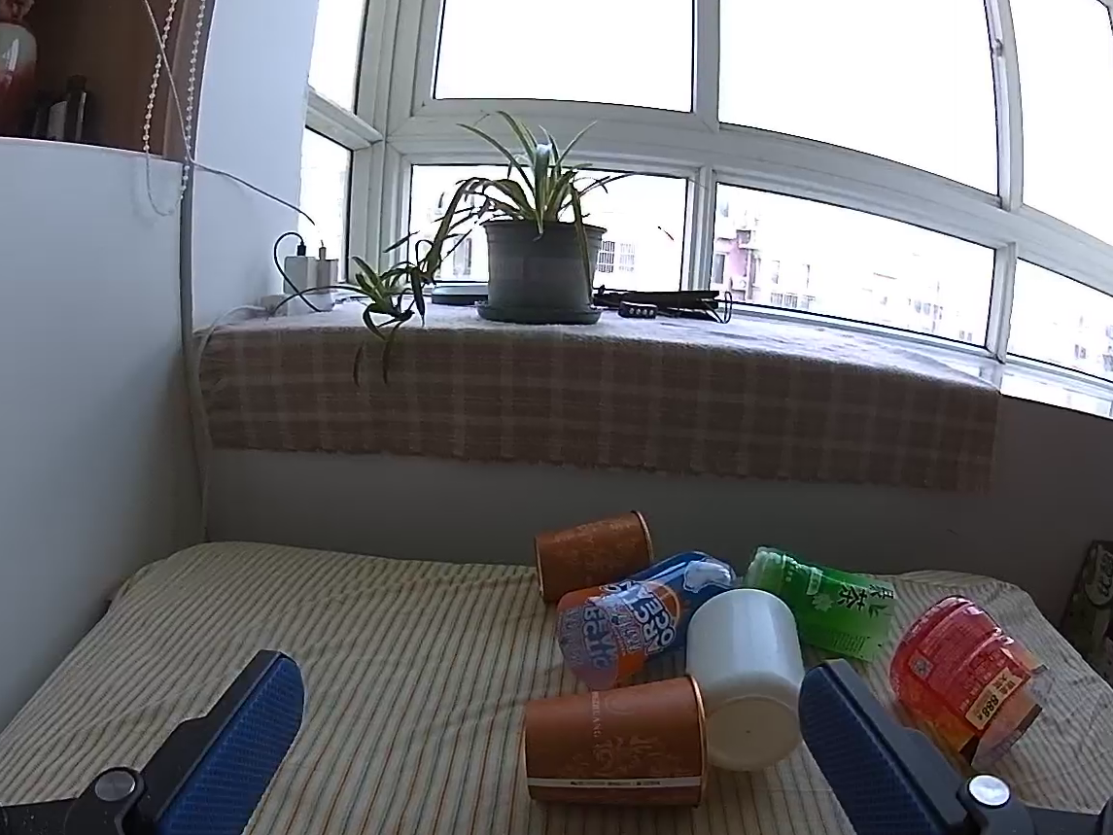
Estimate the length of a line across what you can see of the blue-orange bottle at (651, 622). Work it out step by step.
Real size ≈ 5.6 cm
Edges: (634, 573), (663, 656)
Size in the image = √((663 - 634)² + (656 - 573)²) = 88 px
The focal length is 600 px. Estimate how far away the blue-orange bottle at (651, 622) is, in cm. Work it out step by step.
Depth = focal length · real size / size in the image = 600 · 5.6 / 88 = 38.2 cm
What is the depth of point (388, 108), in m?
1.086
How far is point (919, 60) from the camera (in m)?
1.021
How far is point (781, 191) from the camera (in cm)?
117.2
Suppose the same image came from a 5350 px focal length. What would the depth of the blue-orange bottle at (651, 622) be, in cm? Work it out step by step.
Depth = focal length · real size / size in the image = 5350 · 5.6 / 88 = 340.5 cm
